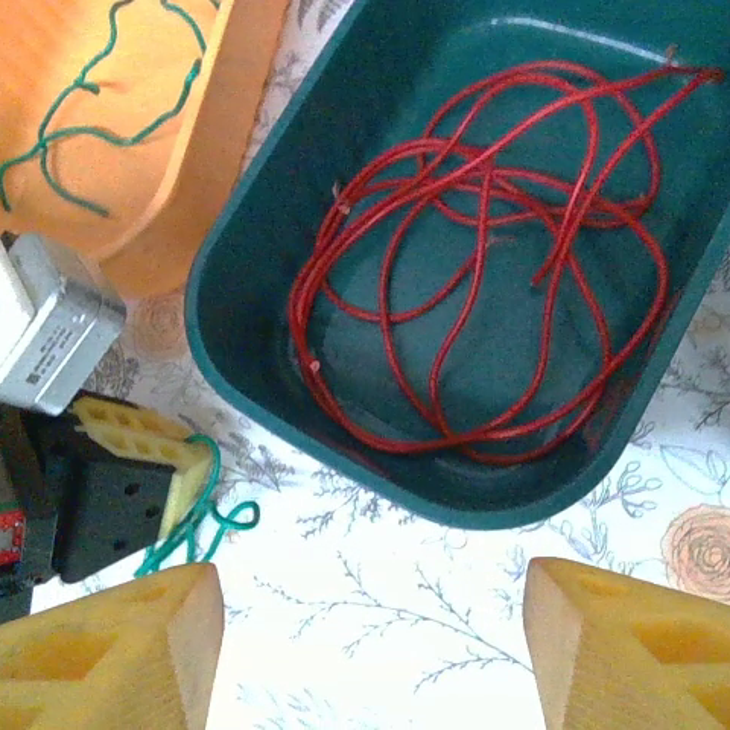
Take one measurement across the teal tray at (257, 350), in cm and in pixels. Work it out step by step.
Real size ≈ 16.4 cm
Edge pixels: (297, 89), (701, 297)
Size in the image = √((701 − 297)² + (297 − 89)²) = 454 px
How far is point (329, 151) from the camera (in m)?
0.258
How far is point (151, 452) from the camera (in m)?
0.229
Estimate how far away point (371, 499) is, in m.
0.252
